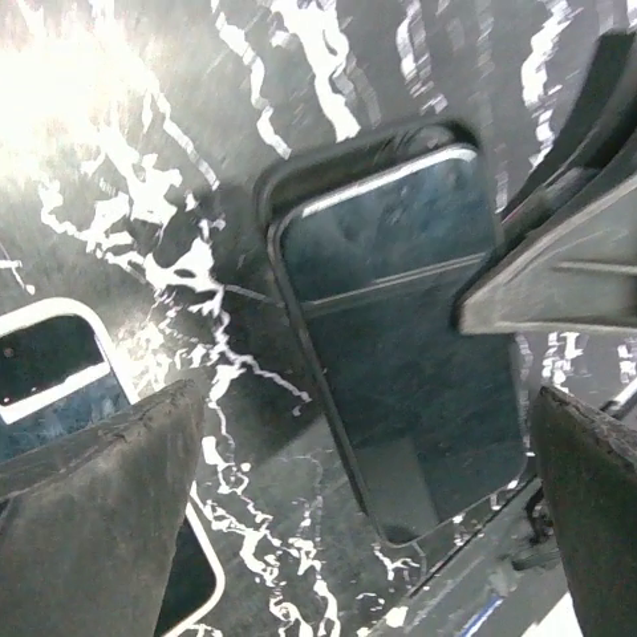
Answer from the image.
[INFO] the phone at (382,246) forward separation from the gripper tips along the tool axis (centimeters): 4.6
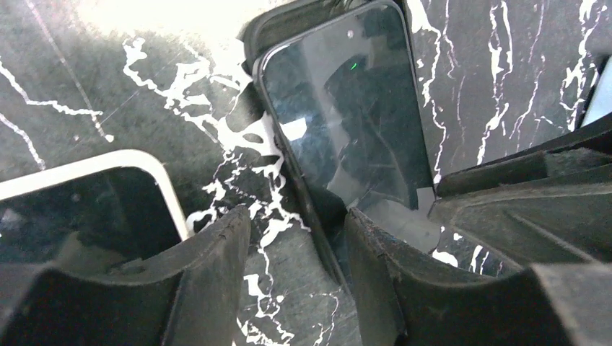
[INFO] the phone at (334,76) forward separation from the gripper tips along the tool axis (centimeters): 3.3
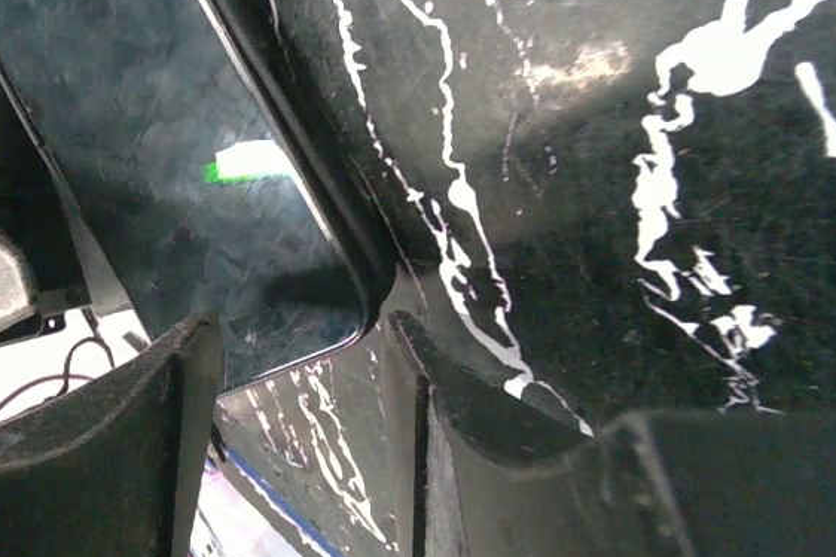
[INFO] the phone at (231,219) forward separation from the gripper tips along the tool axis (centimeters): 3.0
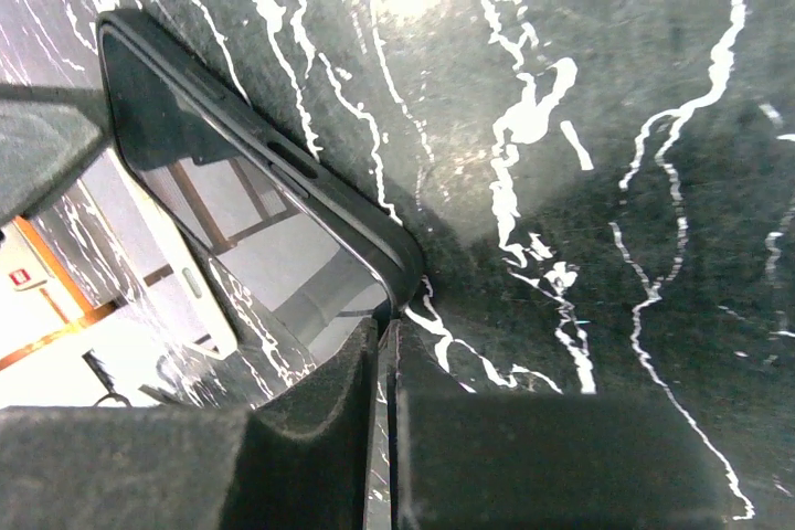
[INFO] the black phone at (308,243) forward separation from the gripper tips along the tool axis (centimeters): 2.7
